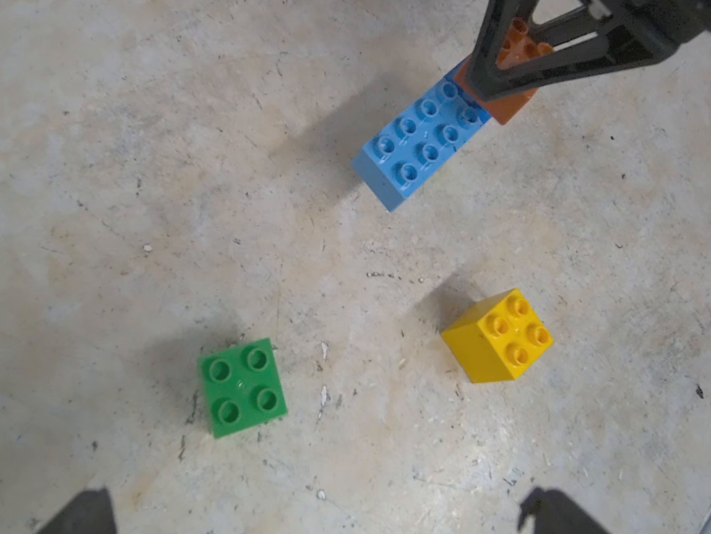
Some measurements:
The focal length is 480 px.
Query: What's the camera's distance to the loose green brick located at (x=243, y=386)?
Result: That's 201 mm.
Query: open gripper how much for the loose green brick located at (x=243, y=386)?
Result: Probably around 31 mm.
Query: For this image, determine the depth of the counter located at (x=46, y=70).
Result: Around 260 mm.
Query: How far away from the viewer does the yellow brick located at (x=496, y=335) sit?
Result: 235 mm or so.
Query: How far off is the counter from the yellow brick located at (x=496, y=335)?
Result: It comes to 265 mm.
